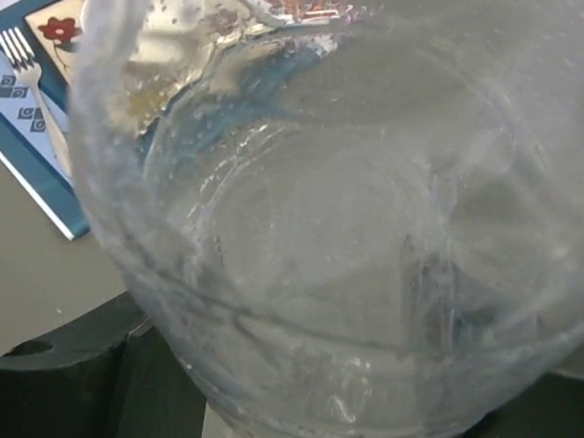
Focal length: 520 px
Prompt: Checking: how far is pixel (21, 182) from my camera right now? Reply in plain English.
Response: 49.2 centimeters from the camera.

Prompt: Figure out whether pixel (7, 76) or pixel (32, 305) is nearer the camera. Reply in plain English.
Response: Pixel (32, 305) is closer to the camera.

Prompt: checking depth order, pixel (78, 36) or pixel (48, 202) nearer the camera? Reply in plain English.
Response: That's pixel (48, 202).

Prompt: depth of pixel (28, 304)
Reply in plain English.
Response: Estimated at 44.3 centimeters.

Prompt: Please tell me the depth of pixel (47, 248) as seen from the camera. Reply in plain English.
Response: It's 46.5 centimeters away.

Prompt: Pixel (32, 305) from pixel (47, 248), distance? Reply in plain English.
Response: Roughly 5.1 centimeters in a straight line.

